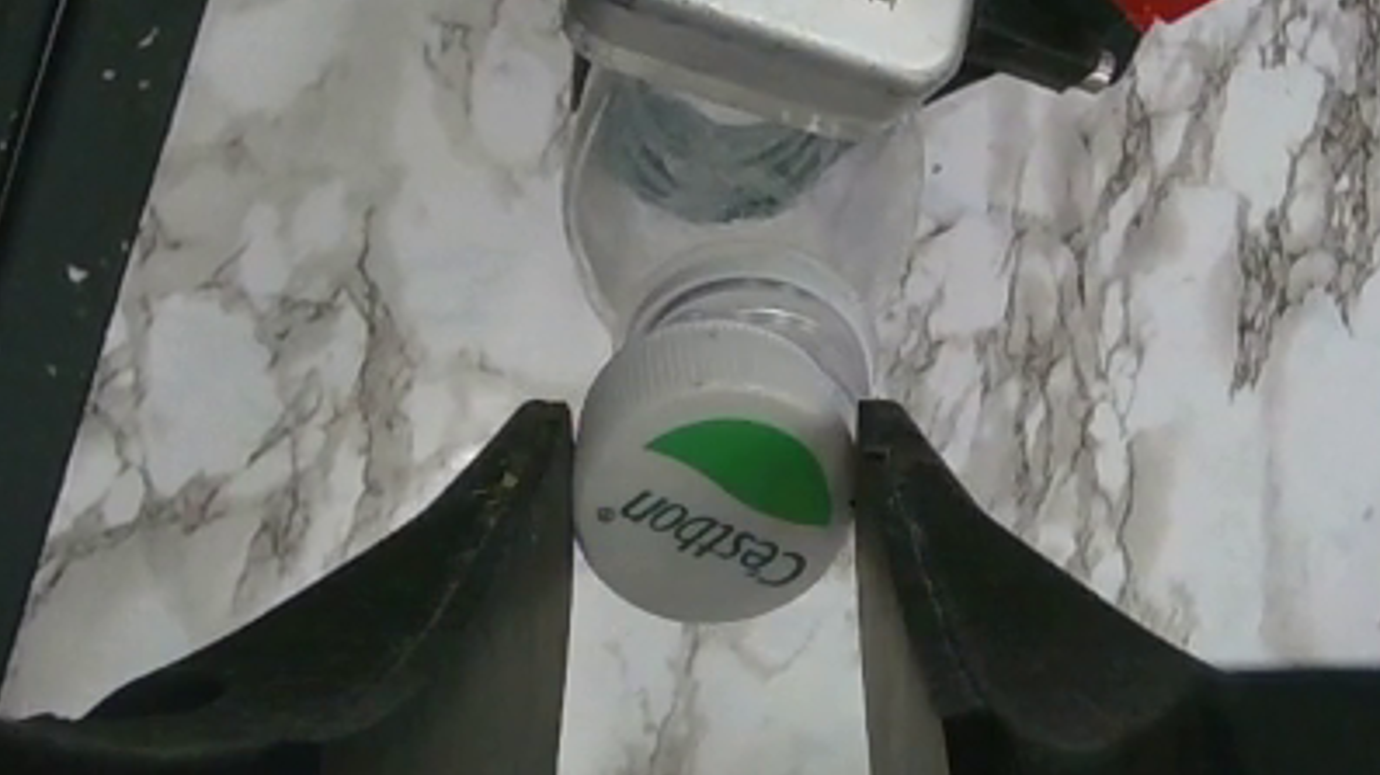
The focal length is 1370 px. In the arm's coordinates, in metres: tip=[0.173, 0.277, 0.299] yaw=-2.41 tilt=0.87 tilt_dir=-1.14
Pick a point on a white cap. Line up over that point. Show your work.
White cap: pixel (714, 429)
Going straight down, the gripper lands at: (718, 434)
Gap right in the image ≈ -0.001 m
Gap up in the image ≈ 0.001 m
Image right, in the arm's axes = (cos(yaw), sin(yaw)) = (cos(-2.41), sin(-2.41)) = (-0.744, -0.668)
Image up, in the arm's axes = (-sin(yaw), cos(yaw)) = (0.668, -0.744)
Move = gap right * image right + gap up * image up = -0.001 * (-0.744, -0.668) + 0.001 * (0.668, -0.744) = (0.001, 0.000) m
New position = tip + move = (0.173, 0.277) + (0.001, 0.000) = (0.174, 0.277) m
Length of the move = sqrt(0.001^2 + 0.000^2) = 0.001 m
Lined up to begin with (within 0.02 m)? 0.001 < 0.02, so yes
